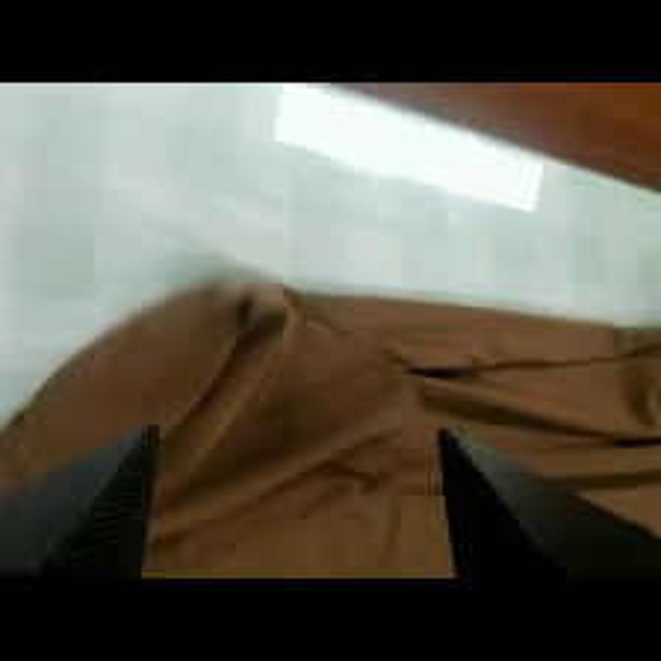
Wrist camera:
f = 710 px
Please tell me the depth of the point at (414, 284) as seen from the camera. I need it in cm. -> 45.6 cm.
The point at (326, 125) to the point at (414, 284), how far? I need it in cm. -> 11.5 cm.
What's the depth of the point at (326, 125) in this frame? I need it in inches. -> 17.5 in.
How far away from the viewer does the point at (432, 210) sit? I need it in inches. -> 18.6 in.
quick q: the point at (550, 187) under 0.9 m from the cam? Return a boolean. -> True
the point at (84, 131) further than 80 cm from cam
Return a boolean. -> False
